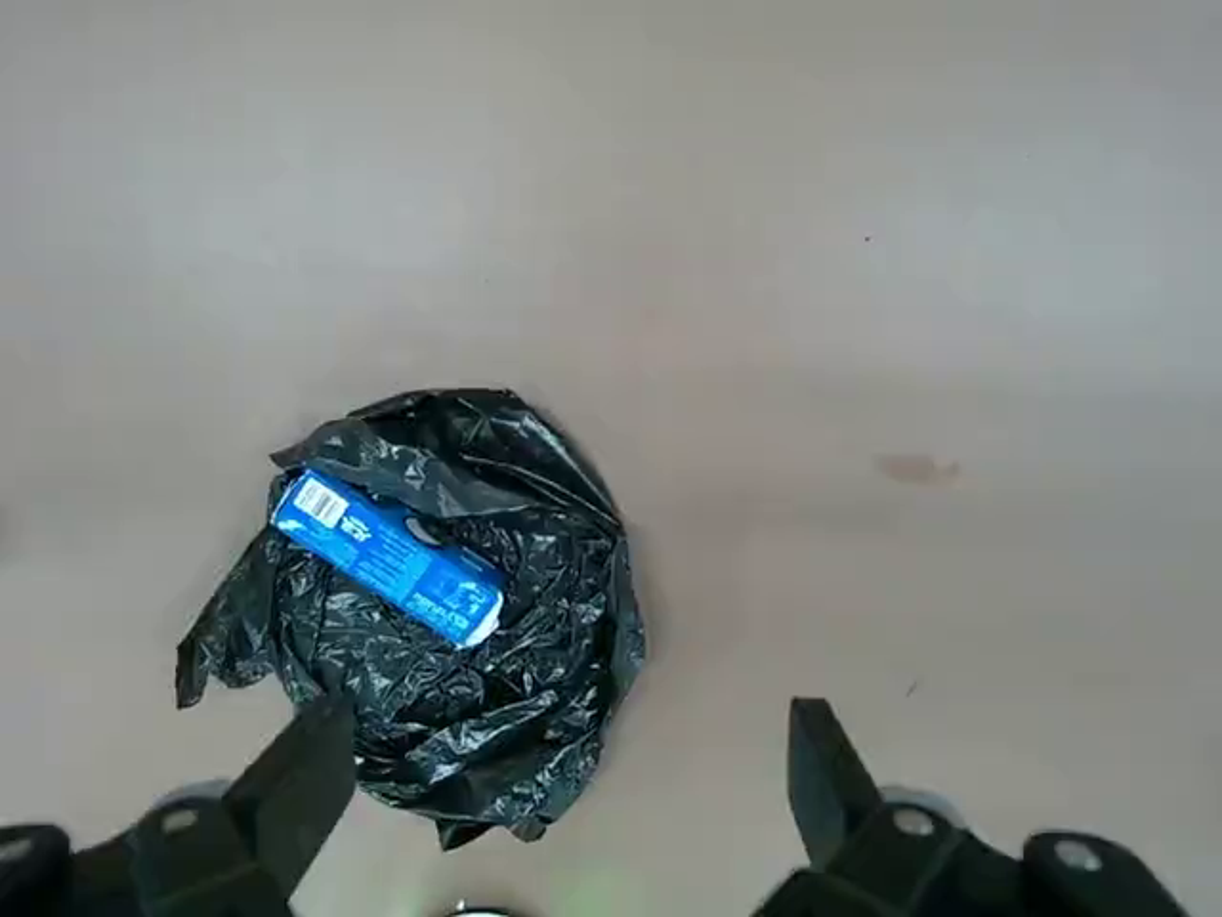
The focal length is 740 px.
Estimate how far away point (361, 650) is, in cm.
64.1
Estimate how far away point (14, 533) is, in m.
0.618
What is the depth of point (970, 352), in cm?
59.9
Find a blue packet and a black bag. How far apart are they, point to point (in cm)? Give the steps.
Blue packet: pixel (443, 587), depth ≈ 57.4 cm
Black bag: pixel (482, 736), depth ≈ 63.2 cm
Difference across the image ≈ 13.8 cm
Depth difference = 63.2 − 57.4 = 5.8 cm
Distance = √(difference across the image² + depth difference²) = √(13.8² + 5.8²) = 15.0 cm
